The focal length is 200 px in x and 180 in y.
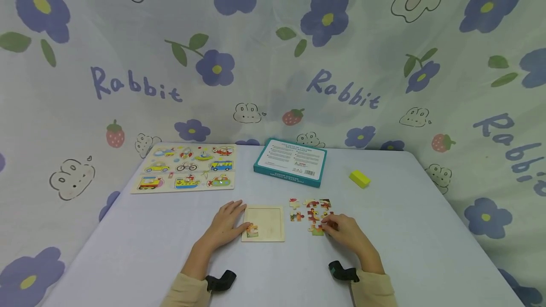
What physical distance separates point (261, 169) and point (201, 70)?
36.2 centimetres

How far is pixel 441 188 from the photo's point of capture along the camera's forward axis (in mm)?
693

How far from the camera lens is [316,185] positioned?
0.623 m

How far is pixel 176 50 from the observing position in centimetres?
49.4

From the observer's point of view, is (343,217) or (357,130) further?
(357,130)

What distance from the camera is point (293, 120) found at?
26.94 inches

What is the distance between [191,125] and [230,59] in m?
0.292

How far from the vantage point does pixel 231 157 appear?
697mm

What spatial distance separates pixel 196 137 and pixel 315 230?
1.765ft

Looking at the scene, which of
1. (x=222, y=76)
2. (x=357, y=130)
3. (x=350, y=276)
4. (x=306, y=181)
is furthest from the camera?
(x=357, y=130)

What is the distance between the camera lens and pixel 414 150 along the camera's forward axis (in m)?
0.776

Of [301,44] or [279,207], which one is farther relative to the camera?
[279,207]

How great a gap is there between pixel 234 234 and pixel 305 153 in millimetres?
373

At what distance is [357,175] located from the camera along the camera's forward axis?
2.067 ft

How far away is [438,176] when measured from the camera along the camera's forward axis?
69.9cm

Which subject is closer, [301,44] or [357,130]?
[301,44]

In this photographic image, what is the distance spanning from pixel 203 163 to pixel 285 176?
11.10 inches

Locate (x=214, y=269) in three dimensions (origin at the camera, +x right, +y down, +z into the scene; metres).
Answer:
(-0.141, 0.288, 0.441)

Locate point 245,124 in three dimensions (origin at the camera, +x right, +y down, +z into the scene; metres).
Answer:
(-0.114, -0.113, 0.696)

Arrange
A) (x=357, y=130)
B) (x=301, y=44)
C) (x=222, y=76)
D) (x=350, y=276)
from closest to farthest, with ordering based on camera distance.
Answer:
(x=350, y=276), (x=301, y=44), (x=222, y=76), (x=357, y=130)

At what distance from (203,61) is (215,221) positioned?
1.513 feet

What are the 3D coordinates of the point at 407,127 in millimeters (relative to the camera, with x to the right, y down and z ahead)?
(505, -110, 771)

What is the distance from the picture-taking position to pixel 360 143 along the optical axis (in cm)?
77.8
